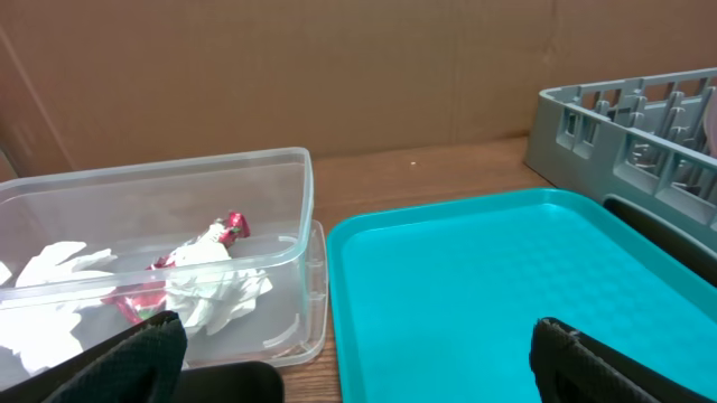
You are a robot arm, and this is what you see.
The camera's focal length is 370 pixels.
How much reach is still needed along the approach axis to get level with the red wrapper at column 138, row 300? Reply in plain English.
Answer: Looks like 12.5 cm.
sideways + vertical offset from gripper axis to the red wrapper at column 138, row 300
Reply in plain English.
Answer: You'd move 15.4 cm to the left and 10.0 cm down.
